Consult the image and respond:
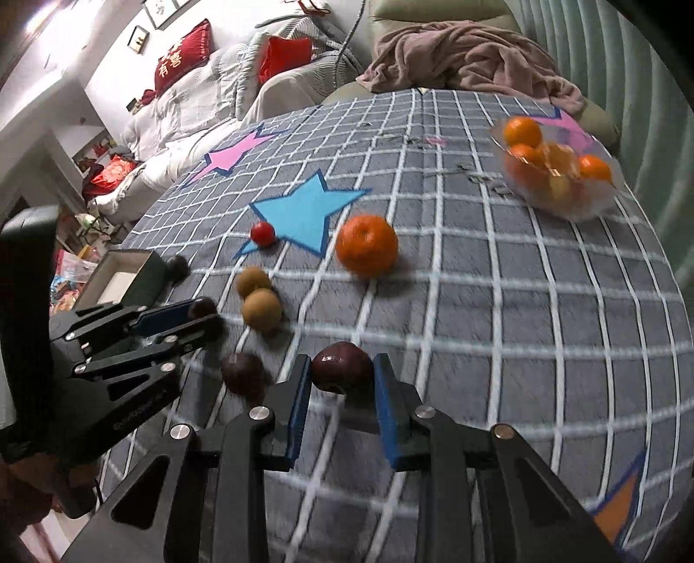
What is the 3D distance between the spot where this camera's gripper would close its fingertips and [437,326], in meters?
0.056

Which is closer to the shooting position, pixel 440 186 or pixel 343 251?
pixel 343 251

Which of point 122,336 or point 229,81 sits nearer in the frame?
point 122,336

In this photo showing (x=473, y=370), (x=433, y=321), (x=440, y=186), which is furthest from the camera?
(x=440, y=186)

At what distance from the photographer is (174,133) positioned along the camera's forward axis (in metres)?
1.495

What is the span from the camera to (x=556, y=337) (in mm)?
111

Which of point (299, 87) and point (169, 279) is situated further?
point (299, 87)

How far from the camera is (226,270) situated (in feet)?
0.713

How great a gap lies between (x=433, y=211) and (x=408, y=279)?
6.8cm

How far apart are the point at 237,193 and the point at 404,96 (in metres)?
0.346

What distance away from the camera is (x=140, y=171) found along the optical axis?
4.483 ft

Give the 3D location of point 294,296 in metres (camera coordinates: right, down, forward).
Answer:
(-0.031, 0.000, 0.179)

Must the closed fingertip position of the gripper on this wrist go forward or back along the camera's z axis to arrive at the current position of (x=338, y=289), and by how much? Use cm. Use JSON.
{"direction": "forward", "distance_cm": 4.2}

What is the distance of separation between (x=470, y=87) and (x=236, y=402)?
0.875 meters

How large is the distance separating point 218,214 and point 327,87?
857mm

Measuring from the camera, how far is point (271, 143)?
0.390m

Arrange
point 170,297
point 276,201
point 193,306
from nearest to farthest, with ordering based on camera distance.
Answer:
1. point 193,306
2. point 170,297
3. point 276,201

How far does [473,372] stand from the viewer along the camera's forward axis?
0.387ft

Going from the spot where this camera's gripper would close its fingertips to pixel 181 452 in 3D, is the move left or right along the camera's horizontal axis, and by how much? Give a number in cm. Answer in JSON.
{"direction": "left", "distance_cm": 4.3}

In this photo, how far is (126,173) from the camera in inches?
66.75

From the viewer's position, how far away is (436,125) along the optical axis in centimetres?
28.0

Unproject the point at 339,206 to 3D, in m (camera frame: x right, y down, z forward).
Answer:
(-0.001, -0.078, 0.224)

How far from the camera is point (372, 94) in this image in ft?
2.024

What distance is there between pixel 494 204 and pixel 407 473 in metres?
0.195

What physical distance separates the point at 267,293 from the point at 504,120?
0.254 metres

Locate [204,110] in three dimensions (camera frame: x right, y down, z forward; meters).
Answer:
(-0.934, -1.285, 1.331)

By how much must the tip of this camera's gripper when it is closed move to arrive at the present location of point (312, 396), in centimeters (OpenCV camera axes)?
(-1.6, 1.7, 0.6)
